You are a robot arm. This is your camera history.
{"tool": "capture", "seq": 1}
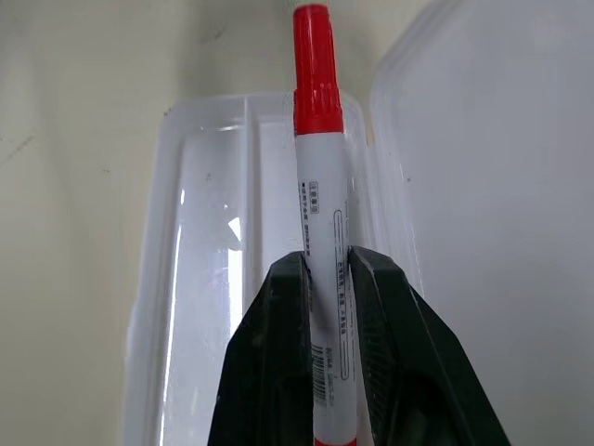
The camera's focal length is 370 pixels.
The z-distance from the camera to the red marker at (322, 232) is 9.4 cm.
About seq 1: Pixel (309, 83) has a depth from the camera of 9.2 cm.
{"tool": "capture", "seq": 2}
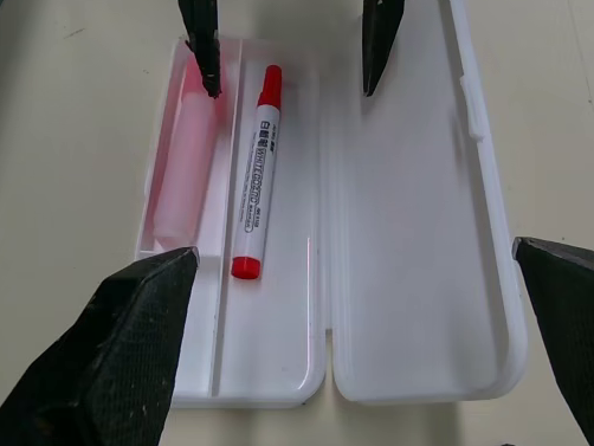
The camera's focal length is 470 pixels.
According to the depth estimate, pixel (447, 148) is 16.3 cm from the camera.
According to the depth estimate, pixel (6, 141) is 25.0 cm from the camera.
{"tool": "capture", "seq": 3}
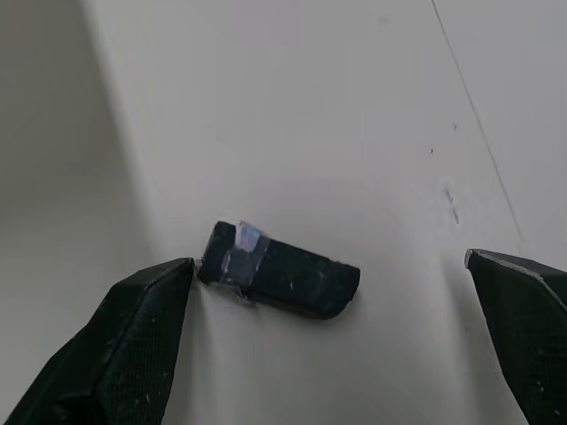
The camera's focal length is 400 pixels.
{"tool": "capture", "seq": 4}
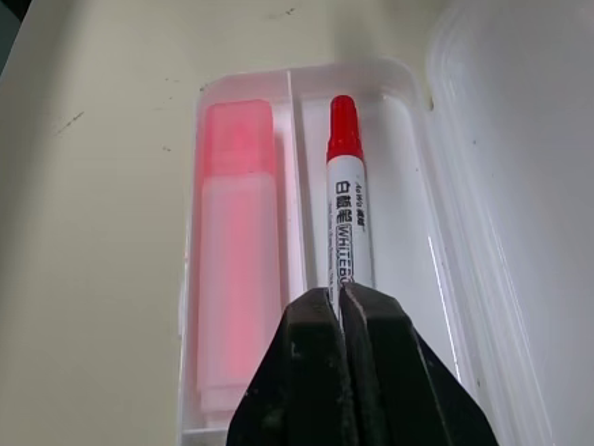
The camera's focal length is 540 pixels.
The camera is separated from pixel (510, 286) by 16.9 cm.
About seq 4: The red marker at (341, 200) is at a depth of 17.7 cm.
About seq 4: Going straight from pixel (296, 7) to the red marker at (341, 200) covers 15.2 cm.
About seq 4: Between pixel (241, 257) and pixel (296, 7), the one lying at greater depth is pixel (296, 7).
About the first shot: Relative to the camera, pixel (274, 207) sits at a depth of 17.1 cm.
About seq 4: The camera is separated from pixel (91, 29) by 29.0 cm.
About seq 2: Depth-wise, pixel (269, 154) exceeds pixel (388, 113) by 3.6 cm.
